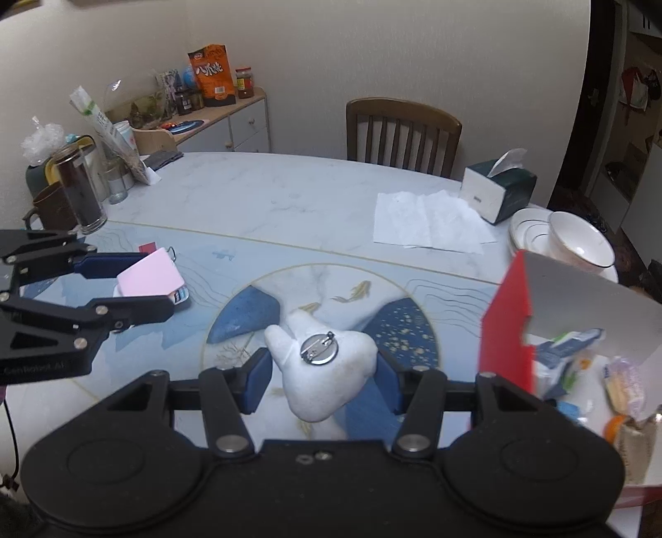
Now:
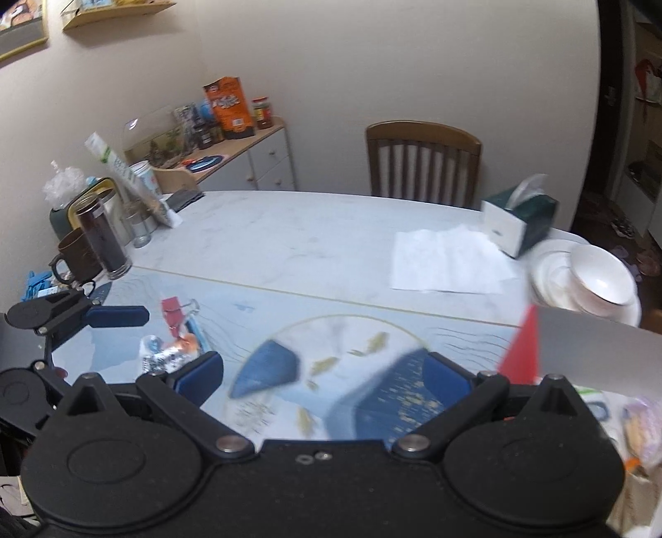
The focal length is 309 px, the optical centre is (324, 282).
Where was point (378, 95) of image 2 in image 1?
[362, 72]
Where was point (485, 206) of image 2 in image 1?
[466, 174]
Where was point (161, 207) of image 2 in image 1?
[140, 164]
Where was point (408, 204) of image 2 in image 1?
[390, 170]
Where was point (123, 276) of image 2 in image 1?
[97, 230]
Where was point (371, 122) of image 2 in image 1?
[353, 98]
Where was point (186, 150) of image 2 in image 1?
[166, 116]
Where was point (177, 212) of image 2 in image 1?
[155, 170]
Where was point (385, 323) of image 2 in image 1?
[368, 273]
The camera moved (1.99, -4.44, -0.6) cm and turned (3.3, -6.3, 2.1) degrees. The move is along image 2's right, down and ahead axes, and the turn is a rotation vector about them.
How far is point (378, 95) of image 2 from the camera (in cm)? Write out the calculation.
Same point in image 1: (362, 72)
Lens distortion: too large to triangulate
Depth by eye ≈ 100.8 cm
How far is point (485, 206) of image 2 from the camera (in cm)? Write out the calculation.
Same point in image 1: (466, 174)
Lens distortion: too large to triangulate
Depth by eye ≈ 45.1 cm
